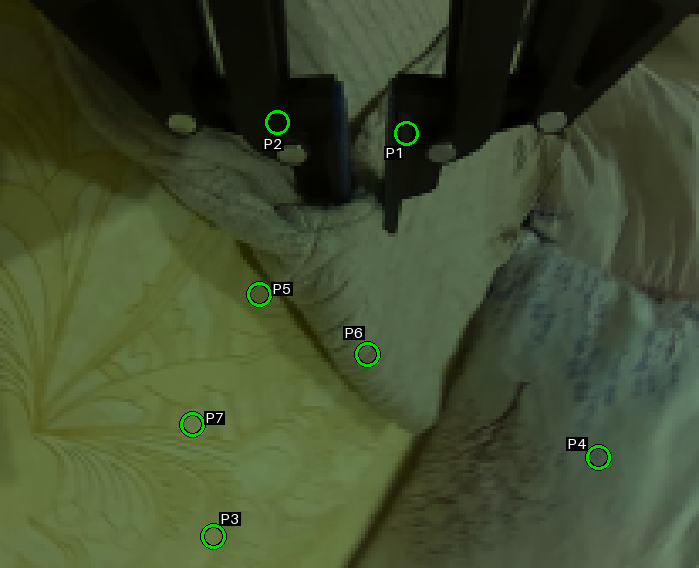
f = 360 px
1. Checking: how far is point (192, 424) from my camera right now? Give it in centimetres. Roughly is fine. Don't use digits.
ten centimetres
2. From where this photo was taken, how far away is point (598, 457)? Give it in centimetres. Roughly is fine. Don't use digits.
sixteen centimetres
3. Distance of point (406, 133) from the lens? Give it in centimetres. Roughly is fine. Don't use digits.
eight centimetres
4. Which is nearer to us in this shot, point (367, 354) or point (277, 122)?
point (277, 122)
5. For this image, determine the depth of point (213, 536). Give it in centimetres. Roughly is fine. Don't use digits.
ten centimetres
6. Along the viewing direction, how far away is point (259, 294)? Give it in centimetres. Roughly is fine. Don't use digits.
eleven centimetres
